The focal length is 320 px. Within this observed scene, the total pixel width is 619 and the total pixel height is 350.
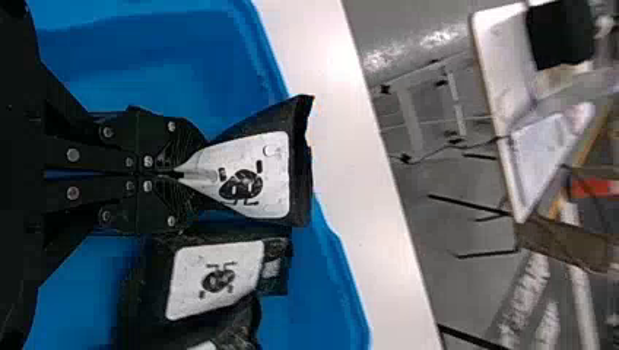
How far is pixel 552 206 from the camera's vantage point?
3618 mm

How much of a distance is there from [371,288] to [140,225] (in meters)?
0.325

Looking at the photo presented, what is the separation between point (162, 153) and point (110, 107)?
10.2 centimetres

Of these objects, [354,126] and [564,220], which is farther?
[564,220]

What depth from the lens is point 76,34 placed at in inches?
6.63

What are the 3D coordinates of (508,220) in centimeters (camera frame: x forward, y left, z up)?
(273.6, -173.5, -41.2)

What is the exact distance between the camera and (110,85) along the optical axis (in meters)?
0.219

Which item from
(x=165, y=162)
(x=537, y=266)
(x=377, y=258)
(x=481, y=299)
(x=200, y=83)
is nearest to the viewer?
(x=165, y=162)

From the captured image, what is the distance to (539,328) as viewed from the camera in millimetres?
3132

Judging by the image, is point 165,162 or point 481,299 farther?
point 481,299

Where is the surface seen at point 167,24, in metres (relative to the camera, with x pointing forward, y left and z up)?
(0.202, 0.092, 0.097)

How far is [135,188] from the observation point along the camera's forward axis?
142 mm

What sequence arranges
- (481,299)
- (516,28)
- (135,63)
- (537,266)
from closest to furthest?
(135,63) < (516,28) < (481,299) < (537,266)

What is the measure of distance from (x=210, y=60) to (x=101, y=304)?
19.6cm

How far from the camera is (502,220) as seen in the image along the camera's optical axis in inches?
104.04

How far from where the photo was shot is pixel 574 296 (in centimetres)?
402.6

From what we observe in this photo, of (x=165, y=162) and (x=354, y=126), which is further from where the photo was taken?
(x=354, y=126)

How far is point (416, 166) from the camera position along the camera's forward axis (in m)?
1.850

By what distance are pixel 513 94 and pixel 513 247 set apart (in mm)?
2397

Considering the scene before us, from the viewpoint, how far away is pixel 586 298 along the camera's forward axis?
4.435 meters

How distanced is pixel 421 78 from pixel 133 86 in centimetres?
98.4

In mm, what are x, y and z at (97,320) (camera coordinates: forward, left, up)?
(216, 147, -101)

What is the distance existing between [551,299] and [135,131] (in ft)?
14.642
